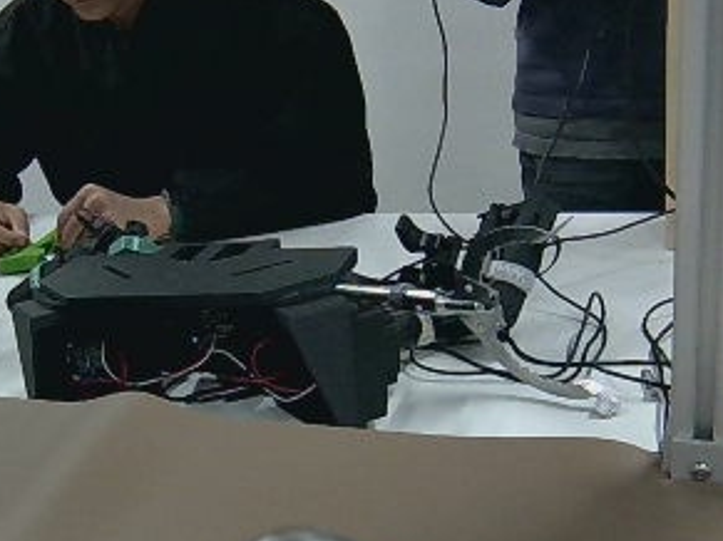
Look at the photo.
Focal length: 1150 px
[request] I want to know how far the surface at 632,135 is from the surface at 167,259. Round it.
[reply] 3 feet.
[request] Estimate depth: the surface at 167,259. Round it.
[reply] 3 feet.
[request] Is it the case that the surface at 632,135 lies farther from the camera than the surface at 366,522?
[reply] Yes.
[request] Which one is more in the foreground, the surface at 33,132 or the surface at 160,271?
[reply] The surface at 160,271.
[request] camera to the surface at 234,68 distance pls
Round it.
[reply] 5 feet.
